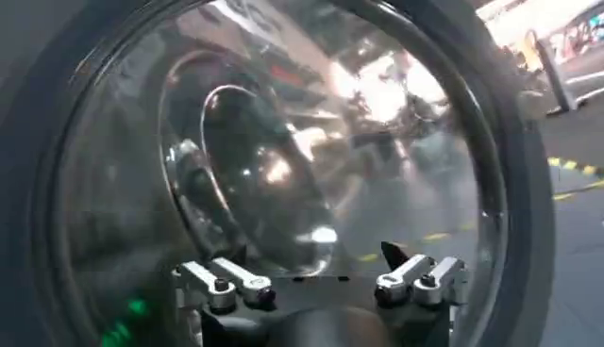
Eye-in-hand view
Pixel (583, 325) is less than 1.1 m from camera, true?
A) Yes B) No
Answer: A) Yes
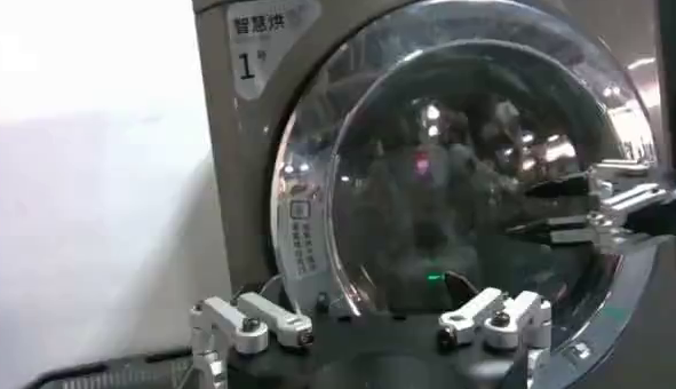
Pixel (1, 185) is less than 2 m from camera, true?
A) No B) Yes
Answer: B) Yes
